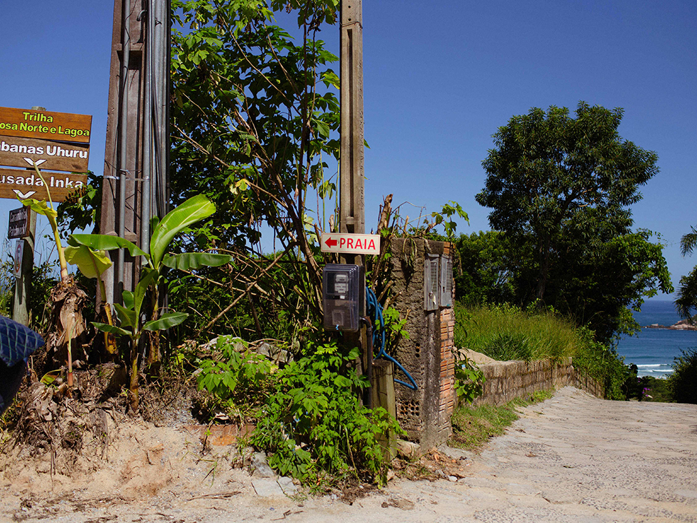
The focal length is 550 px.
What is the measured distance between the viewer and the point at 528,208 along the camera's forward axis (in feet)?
65.2

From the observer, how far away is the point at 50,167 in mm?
6513

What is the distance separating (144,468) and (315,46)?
15.4 ft

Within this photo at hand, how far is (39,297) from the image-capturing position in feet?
20.9

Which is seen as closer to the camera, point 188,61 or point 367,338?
point 367,338

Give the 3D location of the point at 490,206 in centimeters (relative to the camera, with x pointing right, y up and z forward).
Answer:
(560, 215, 2154)

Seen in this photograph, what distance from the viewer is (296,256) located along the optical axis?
6.19 m

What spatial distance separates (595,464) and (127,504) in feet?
16.0

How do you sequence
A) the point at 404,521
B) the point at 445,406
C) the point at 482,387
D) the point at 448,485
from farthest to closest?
the point at 482,387 > the point at 445,406 > the point at 448,485 > the point at 404,521

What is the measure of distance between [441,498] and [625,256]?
18.5 meters

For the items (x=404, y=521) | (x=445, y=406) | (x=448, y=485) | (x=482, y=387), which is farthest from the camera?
(x=482, y=387)

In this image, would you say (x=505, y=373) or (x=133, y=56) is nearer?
(x=133, y=56)

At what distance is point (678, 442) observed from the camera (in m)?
7.33

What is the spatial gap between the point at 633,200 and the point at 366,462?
61.2ft

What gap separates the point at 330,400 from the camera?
15.7ft

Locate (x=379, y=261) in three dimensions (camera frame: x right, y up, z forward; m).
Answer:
(0.32, 0.00, 5.59)

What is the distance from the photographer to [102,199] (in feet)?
19.5

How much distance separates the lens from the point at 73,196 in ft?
21.3

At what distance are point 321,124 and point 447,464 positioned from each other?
155 inches

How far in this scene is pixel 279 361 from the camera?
586cm

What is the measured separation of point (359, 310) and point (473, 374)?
206 centimetres

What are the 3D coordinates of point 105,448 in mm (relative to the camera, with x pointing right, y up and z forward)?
(-1977, -1523, 4496)

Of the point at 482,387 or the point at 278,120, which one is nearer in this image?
the point at 278,120
